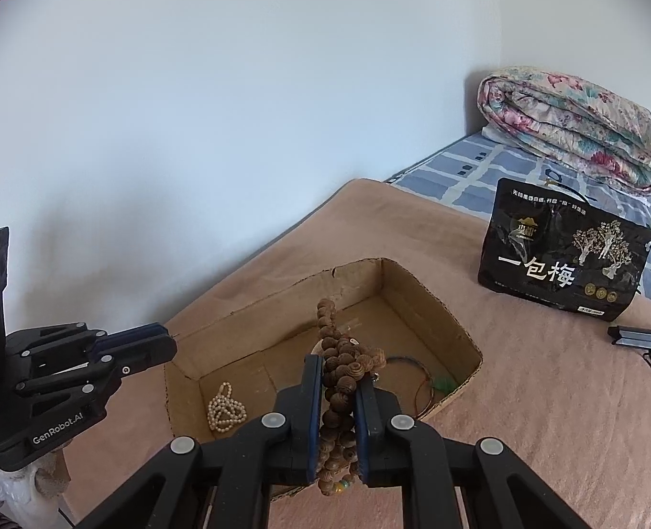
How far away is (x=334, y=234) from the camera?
471 millimetres

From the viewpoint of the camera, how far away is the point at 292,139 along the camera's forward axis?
44.0 centimetres

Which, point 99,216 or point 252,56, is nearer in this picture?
point 99,216

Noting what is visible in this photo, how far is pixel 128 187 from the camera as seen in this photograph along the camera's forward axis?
0.287m

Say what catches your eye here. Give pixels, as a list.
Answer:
- pearl strand [225,413]
- brown wooden bead necklace [341,376]

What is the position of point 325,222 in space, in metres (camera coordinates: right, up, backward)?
(0.000, 0.072, -0.496)

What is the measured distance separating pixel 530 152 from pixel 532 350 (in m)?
0.825

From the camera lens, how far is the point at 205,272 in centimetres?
41.6

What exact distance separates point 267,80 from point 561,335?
52.3 cm

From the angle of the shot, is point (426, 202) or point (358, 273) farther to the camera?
point (426, 202)

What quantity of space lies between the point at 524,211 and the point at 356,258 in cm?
23.9

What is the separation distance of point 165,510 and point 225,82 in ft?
1.366

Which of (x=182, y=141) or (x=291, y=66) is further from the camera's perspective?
(x=291, y=66)

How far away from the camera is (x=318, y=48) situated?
1.274 ft

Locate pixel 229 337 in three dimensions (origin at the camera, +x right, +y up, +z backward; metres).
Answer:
(-0.100, -0.075, -0.289)

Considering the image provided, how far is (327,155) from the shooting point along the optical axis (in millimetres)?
507

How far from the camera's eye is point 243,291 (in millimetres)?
396

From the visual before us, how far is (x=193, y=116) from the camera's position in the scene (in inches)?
12.29
